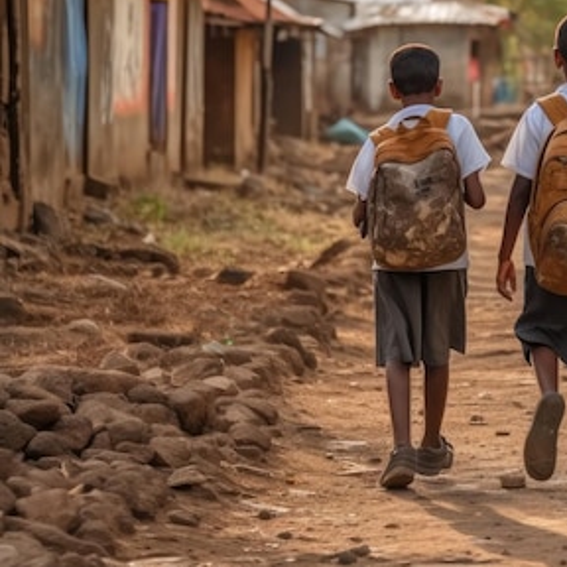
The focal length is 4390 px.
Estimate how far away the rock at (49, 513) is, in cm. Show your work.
Endpoints: (17, 500), (82, 520)
Actual span ≈ 19.7 cm
Apparent span = √((82 − 17)² + (520 − 500)²) = 68 px
Distance = focal length × actual span / apparent span = 4390 × 19.7 / 68 = 1271.8 cm
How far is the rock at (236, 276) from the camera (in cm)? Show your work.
Endpoints: (216, 273), (251, 278)
Actual span ≈ 22.3 cm
Apparent span = √((251 − 216)² + (278 − 273)²) = 35 px
Distance = focal length × actual span / apparent span = 4390 × 22.3 / 35 = 2797.1 cm
